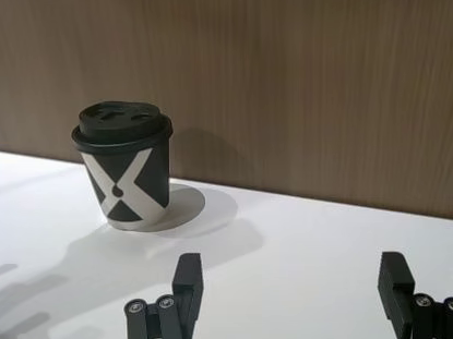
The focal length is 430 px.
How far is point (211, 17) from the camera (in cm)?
41.1
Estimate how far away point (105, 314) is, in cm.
31.7
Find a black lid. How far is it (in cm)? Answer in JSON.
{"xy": [112, 126], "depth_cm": 36.7}
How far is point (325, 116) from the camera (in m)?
0.417
